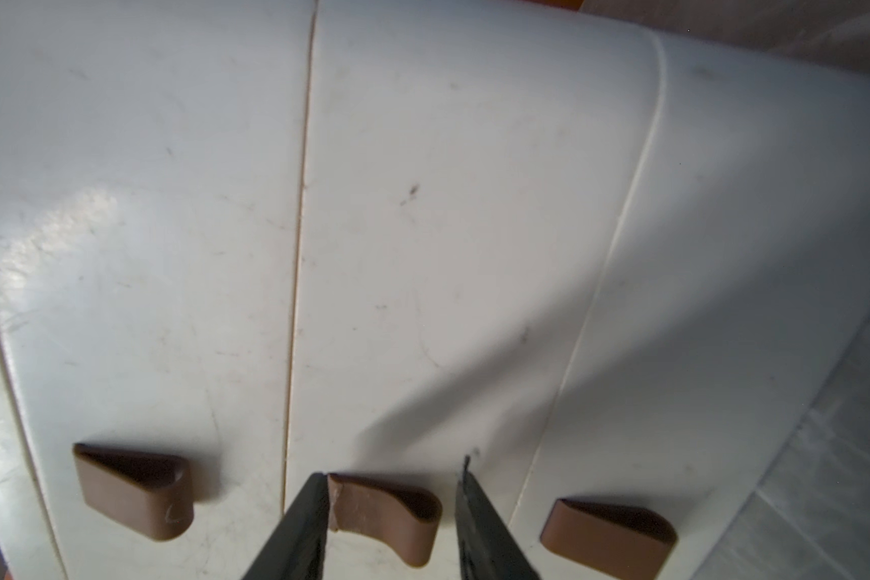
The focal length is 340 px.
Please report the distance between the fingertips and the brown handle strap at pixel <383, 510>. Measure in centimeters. The gap between the jaw tips and the brown handle strap at pixel <383, 510> is about 1.4 centimeters.
